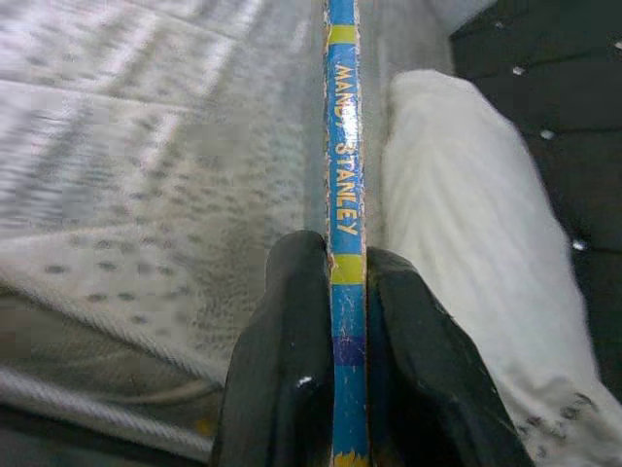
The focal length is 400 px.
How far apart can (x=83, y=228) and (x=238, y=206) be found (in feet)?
0.437

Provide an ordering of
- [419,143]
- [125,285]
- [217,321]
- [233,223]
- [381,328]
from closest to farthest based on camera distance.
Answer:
[381,328] < [125,285] < [217,321] < [233,223] < [419,143]

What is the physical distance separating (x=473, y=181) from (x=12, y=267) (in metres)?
0.472

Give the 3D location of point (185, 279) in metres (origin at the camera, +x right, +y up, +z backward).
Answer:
(-0.095, -0.034, -0.289)

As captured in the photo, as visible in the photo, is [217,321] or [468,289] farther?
[468,289]

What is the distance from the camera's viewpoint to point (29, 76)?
0.846 ft

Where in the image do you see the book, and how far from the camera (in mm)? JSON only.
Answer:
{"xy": [342, 195], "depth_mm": 89}

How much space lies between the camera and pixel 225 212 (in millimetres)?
341

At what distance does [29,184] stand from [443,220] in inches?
15.51

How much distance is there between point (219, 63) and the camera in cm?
40.7

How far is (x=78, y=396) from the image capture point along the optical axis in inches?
10.49

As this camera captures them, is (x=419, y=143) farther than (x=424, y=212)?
Yes

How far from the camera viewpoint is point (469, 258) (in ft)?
1.392

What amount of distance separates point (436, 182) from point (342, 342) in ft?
1.535

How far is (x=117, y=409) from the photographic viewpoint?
11.05 inches

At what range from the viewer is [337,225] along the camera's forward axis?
0.282ft

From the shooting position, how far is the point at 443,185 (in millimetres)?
502

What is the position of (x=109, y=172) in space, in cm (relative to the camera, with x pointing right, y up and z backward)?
(-14.4, 4.2, -27.5)
